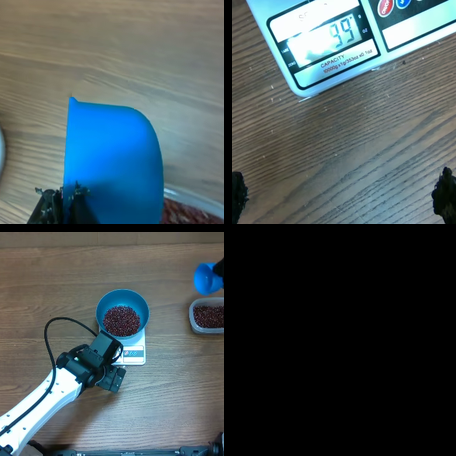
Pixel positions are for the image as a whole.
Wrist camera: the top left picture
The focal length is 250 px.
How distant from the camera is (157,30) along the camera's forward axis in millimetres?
371

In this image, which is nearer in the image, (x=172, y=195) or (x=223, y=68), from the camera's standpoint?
(x=172, y=195)

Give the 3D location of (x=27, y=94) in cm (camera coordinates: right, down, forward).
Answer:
(-13.1, -2.8, 37.5)

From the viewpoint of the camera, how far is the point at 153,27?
1.225 ft

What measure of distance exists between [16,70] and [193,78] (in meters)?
0.26

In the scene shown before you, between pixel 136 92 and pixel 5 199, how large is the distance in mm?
243

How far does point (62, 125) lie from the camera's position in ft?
1.18

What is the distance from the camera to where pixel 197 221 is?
0.879ft

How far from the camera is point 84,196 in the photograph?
0.291 ft

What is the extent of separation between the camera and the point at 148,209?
0.11 meters

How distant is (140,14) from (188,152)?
0.678 feet

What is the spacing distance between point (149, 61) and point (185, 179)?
16.1cm

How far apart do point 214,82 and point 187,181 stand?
0.429 feet

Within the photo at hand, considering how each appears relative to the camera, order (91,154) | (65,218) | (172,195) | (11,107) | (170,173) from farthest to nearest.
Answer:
(11,107) > (170,173) > (172,195) > (91,154) > (65,218)

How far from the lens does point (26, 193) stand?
13.53 inches

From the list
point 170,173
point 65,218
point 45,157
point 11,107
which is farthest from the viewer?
point 11,107

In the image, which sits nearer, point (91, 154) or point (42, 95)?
point (91, 154)

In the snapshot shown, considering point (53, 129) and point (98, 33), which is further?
point (98, 33)

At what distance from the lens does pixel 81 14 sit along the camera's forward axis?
39.3 cm

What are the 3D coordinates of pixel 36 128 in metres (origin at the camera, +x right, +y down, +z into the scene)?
(-0.113, 0.024, 0.362)

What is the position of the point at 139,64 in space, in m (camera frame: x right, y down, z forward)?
(0.036, -0.068, 0.364)

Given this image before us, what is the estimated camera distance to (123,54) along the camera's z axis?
0.37m

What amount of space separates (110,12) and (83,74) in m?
0.10
